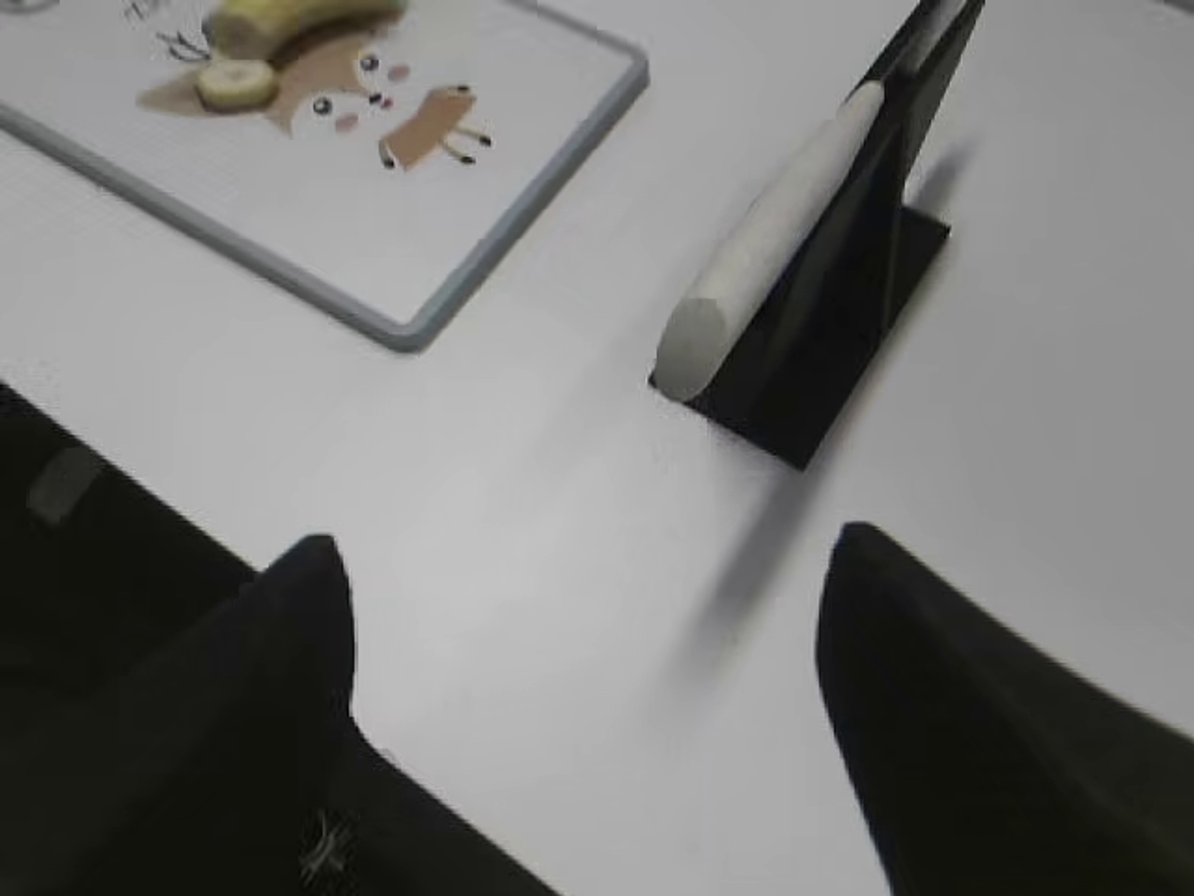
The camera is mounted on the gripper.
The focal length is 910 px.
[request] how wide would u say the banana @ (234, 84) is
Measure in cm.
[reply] Looks like 2.7 centimetres.
